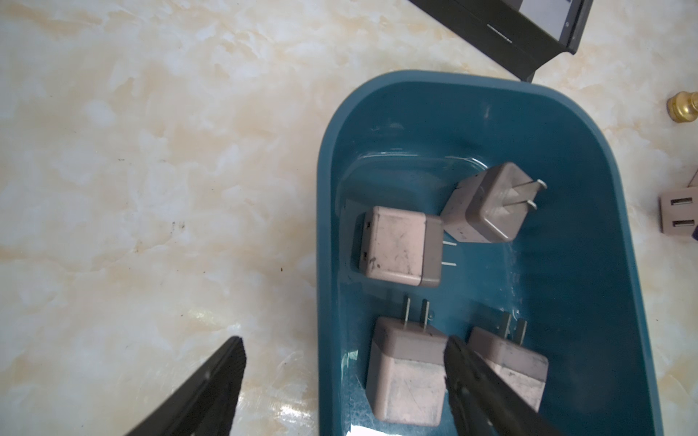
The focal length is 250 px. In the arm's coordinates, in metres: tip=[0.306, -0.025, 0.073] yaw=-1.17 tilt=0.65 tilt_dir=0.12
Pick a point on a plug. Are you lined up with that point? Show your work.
Plug: at (403, 242)
Spot straight below the gripper: (344, 346)
Gap right in the picture ≈ 0.041 m
Gap up in the picture ≈ 0.041 m
Picture right, in the arm's axes = (cos(yaw), sin(yaw)) = (cos(-1.17), sin(-1.17)) = (0.390, -0.921)
Picture up, in the arm's axes = (-sin(yaw), cos(yaw)) = (0.921, 0.390)
Move = gap right · picture right + gap up · picture up = 0.041 · (0.390, -0.921) + 0.041 · (0.921, 0.390) = (0.054, -0.022) m
New position = tip + move = (0.306, -0.025) + (0.054, -0.022) = (0.360, -0.047) m
Length of the move = √(0.054² + (-0.022)²) = 0.058 m
Lined up (within 0.02 m)? 0.058 ≥ 0.02, so no
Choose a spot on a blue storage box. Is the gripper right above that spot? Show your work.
Blue storage box: at (420, 129)
Spot straight below the gripper: (344, 346)
Gap right in the picture ≈ 0.057 m
Gap up in the picture ≈ 0.108 m
Picture right, in the arm's axes = (cos(yaw), sin(yaw)) = (cos(-1.17), sin(-1.17)) = (0.390, -0.921)
Picture up, in the arm's axes = (-sin(yaw), cos(yaw)) = (0.921, 0.390)
Move = gap right · picture right + gap up · picture up = 0.057 · (0.390, -0.921) + 0.108 · (0.921, 0.390) = (0.122, -0.010) m
New position = tip + move = (0.306, -0.025) + (0.122, -0.010) = (0.428, -0.035) m
Length of the move = √(0.122² + (-0.010)²) = 0.122 m
Lined up (within 0.02 m)? 0.122 ≥ 0.02, so no
